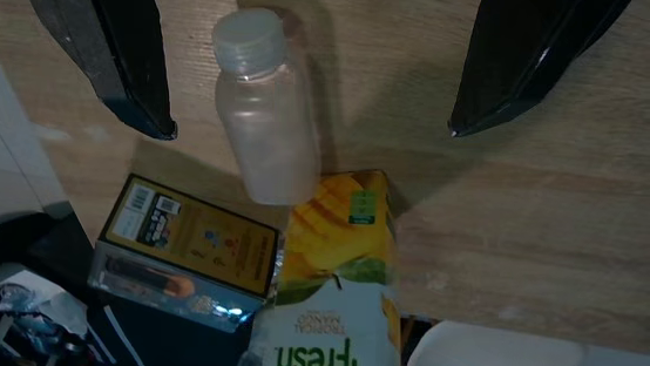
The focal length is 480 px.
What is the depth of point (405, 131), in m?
0.319
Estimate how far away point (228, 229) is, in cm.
41.7
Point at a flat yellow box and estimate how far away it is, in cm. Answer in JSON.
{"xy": [190, 249], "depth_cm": 39.2}
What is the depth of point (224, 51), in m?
0.249
